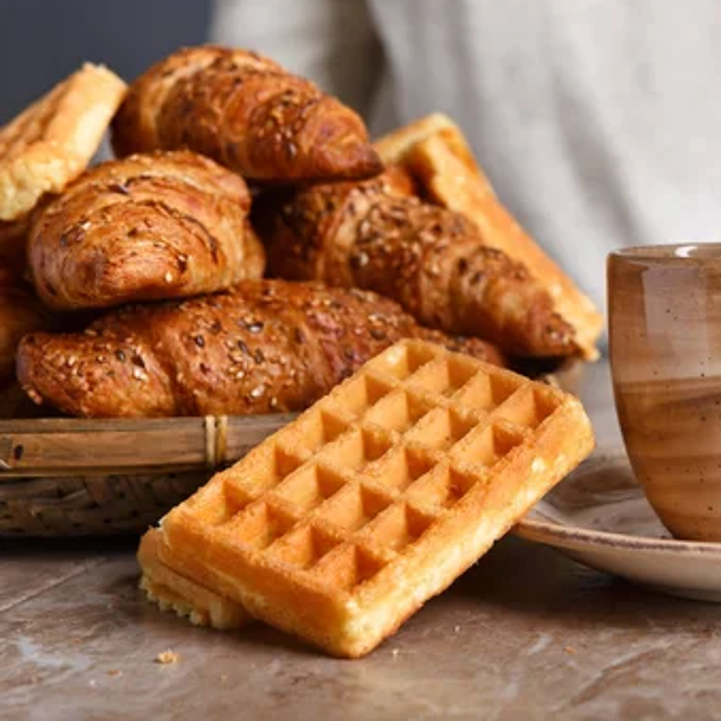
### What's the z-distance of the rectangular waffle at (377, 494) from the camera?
around 62.3 cm

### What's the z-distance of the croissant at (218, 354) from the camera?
around 71.1 cm

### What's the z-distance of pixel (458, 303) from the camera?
around 82.3 cm

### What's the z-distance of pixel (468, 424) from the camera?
around 65.3 cm

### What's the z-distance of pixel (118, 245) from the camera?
around 68.9 cm

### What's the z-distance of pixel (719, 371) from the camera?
around 60.5 cm

